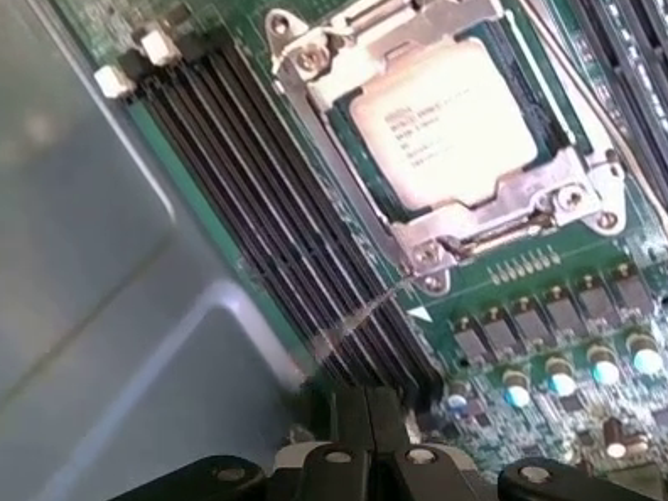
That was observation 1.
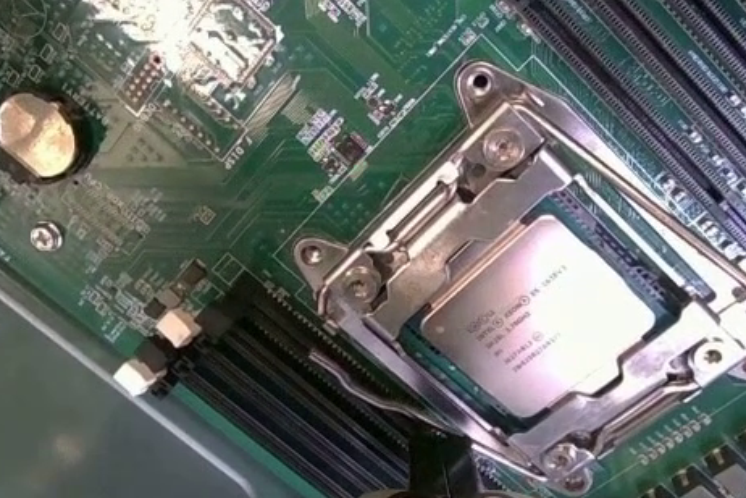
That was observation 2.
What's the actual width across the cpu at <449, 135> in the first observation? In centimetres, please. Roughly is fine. Best guess: 4 centimeters.
